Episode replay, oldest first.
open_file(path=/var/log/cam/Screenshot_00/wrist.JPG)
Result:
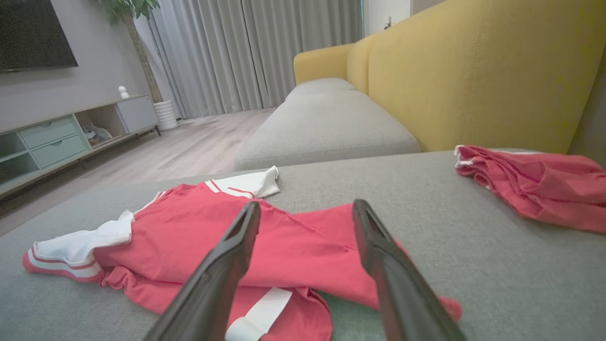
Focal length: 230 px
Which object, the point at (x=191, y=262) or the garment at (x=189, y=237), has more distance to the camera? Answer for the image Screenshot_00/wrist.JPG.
garment at (x=189, y=237)

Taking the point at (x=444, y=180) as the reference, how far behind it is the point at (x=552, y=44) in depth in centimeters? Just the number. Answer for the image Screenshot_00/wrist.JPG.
10.6

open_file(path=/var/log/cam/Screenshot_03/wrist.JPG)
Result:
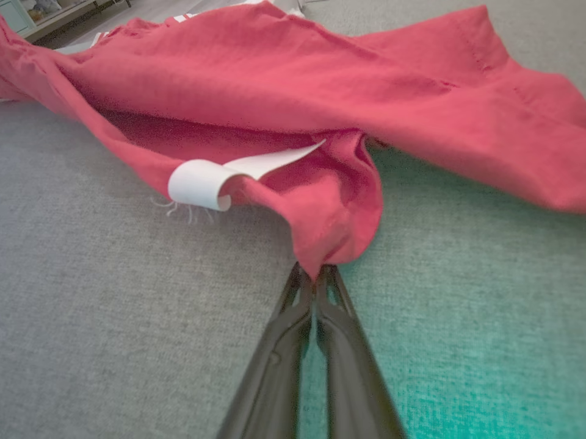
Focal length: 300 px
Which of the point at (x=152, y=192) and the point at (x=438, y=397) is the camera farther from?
point at (x=152, y=192)

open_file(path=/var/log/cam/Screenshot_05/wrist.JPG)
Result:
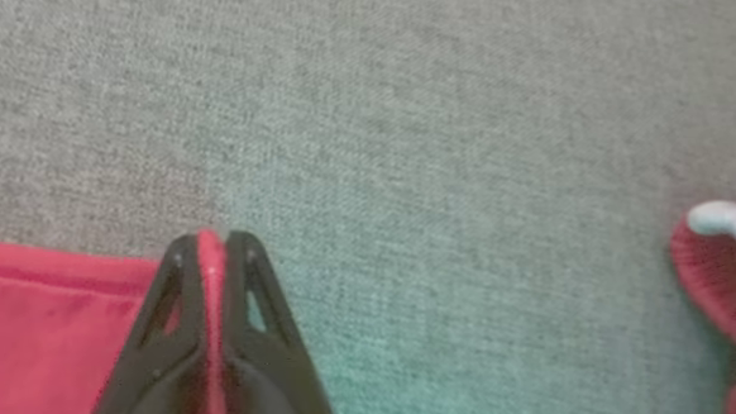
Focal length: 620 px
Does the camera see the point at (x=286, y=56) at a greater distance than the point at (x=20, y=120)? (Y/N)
Y

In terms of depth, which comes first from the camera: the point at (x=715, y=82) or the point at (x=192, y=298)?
point at (x=192, y=298)

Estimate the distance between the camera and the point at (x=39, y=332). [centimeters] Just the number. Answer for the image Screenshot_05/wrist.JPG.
8.7

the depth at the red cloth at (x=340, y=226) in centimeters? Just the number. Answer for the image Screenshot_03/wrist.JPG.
9.7

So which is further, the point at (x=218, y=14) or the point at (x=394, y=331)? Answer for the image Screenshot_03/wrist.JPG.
point at (x=218, y=14)

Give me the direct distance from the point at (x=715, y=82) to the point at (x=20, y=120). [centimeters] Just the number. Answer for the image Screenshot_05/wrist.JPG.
16.5

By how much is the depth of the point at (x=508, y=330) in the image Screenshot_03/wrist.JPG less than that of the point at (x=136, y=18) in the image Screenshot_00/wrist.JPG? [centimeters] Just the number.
261.3

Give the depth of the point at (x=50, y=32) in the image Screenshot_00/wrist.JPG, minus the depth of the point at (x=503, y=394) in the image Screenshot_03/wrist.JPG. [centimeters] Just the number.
179.0

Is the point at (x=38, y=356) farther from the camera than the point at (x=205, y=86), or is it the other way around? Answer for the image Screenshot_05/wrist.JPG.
point at (x=205, y=86)

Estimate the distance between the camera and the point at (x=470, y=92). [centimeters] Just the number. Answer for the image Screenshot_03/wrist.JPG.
12.2

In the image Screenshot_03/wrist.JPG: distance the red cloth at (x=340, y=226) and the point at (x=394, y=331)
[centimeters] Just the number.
3.7

